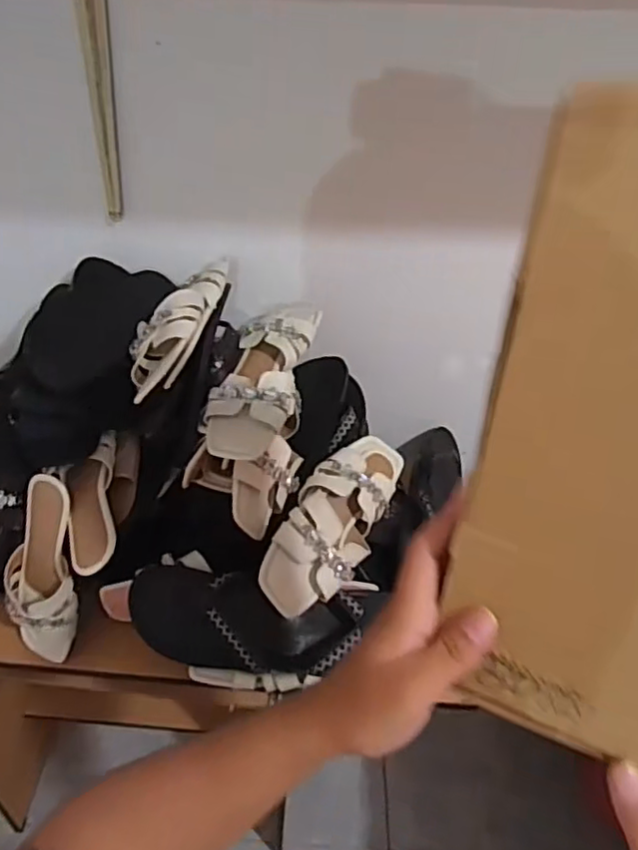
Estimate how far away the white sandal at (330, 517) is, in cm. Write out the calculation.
Endpoints: (369, 435), (287, 619)
Actual span ≈ 24.5 cm
Span in the image = √((369 − 287)² + (619 − 435)²) = 201 px
Focal length ≈ 630 px
Distance from the camera = focal length × actual span ÷ span in the image = 630 × 24.5 ÷ 201 = 76.8 cm
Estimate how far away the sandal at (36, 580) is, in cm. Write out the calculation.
Endpoints: (37, 474), (48, 661)
Actual span ≈ 21.8 cm
Span in the image = √((48 − 37)² + (661 − 474)²) = 187 px
Distance from the camera = focal length × actual span ÷ span in the image = 630 × 21.8 ÷ 187 = 73.4 cm
